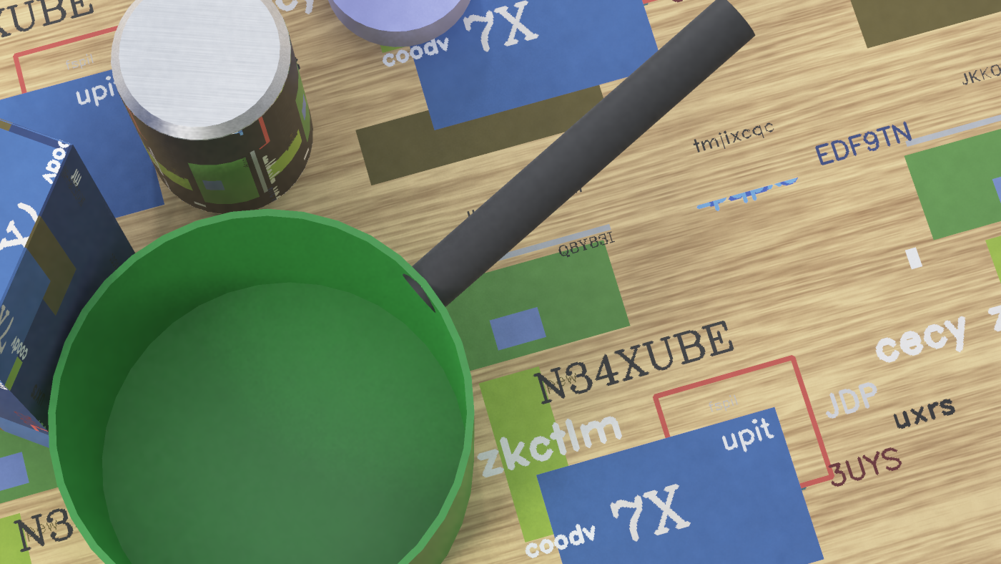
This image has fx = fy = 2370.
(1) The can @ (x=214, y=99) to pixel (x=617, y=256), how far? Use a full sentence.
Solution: Measured in 3D, the distance from the can @ (x=214, y=99) to pixel (x=617, y=256) is 20.3 cm.
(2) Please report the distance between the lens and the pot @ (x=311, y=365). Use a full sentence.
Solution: The pot @ (x=311, y=365) is at a depth of 104.3 cm.
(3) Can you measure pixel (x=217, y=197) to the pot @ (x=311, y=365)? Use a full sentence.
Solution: Taking depth into account, pixel (x=217, y=197) and the pot @ (x=311, y=365) are 8.4 cm apart.
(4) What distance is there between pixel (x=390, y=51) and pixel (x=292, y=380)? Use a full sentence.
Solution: Taking depth into account, pixel (x=390, y=51) and pixel (x=292, y=380) are 16.1 cm apart.
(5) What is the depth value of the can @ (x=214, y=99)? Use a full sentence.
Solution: Relative to the camera, the can @ (x=214, y=99) sits at a depth of 96.5 cm.
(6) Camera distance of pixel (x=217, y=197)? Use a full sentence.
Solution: Relative to the camera, pixel (x=217, y=197) sits at a depth of 103.8 cm.
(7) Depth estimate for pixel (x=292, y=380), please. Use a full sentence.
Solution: In camera coordinates, pixel (x=292, y=380) has a depth of 104.2 cm.
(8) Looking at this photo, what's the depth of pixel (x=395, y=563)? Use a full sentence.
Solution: The range from the camera to pixel (x=395, y=563) is 101.9 cm.
